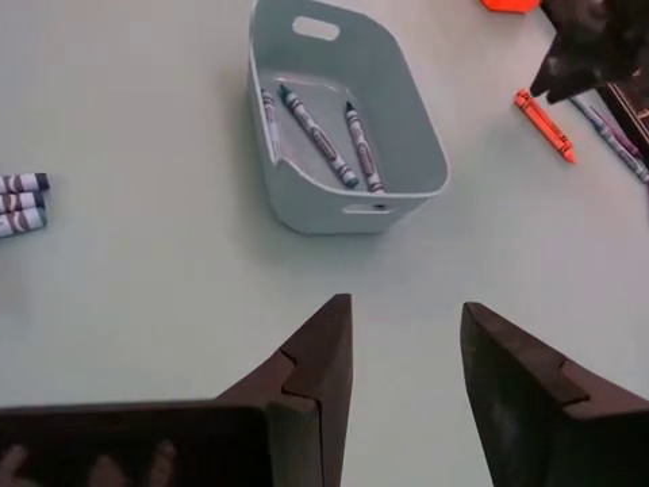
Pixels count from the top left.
pixel (261,45) range from camera: 30.1 cm.
the pale teal plastic tray at (402,149) vs pixel (573,110) nearer: The pale teal plastic tray at (402,149).
pixel (299,249) minus pixel (410,440) depth: 3.8 cm.
